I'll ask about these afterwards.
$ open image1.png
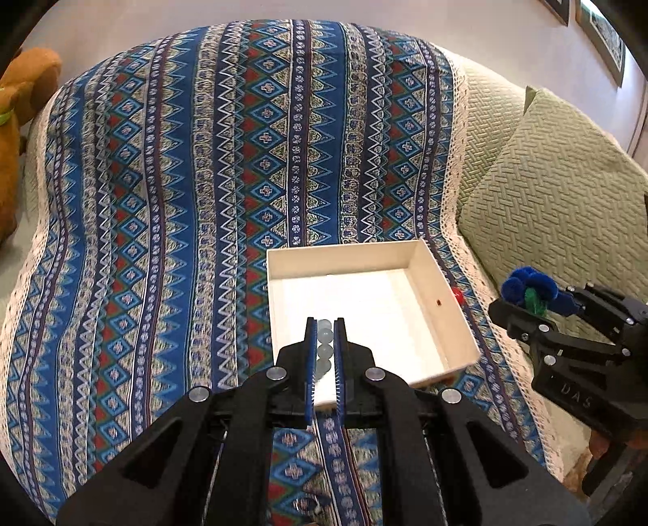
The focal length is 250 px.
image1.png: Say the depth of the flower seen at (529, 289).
12.3 cm
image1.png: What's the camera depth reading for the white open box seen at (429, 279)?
29.4 cm
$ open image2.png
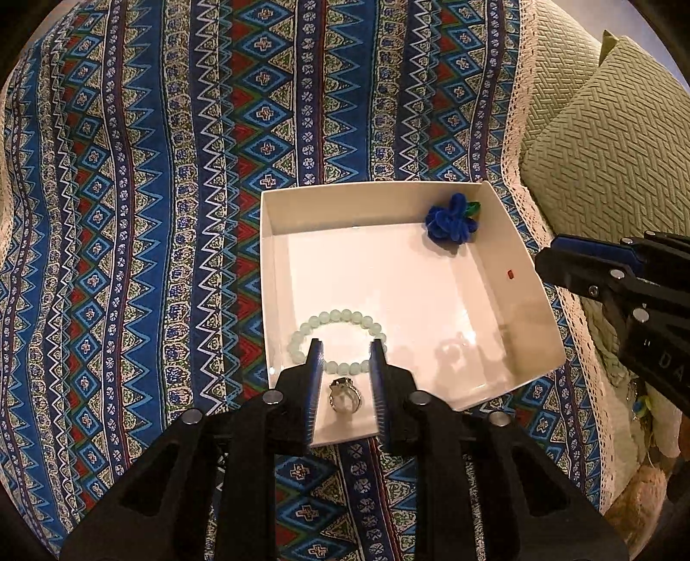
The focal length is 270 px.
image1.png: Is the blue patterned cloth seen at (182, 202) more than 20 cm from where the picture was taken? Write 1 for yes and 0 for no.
1
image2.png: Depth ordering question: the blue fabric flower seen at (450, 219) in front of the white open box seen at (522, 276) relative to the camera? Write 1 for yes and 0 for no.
0
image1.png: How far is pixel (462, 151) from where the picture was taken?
35.3 cm
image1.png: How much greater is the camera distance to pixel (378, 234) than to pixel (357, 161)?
5.1 cm
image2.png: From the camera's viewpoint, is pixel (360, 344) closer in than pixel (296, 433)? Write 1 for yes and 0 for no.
0
